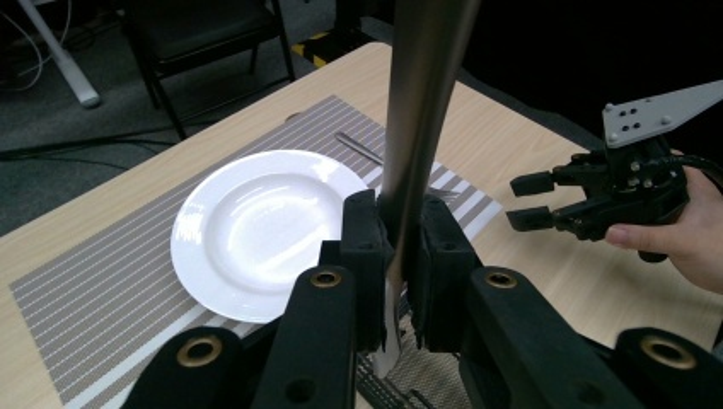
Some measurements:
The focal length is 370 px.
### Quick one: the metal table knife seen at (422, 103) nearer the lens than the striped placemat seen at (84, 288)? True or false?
True.

